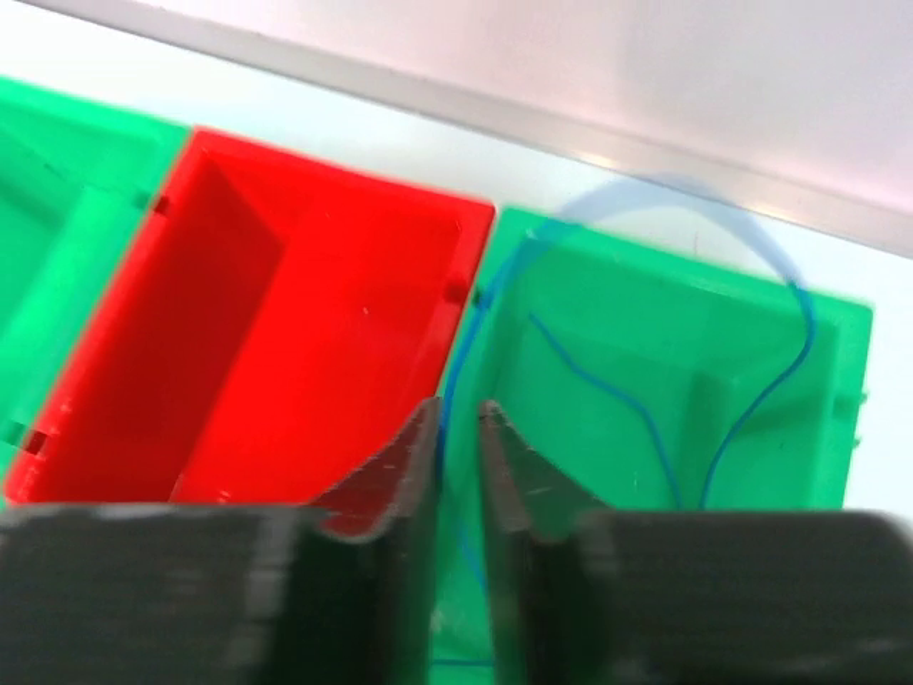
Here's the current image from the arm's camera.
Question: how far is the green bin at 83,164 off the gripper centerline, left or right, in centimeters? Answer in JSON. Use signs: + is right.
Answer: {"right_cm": -17.8}

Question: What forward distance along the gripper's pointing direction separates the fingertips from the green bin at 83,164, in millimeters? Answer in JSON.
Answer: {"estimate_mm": 149}

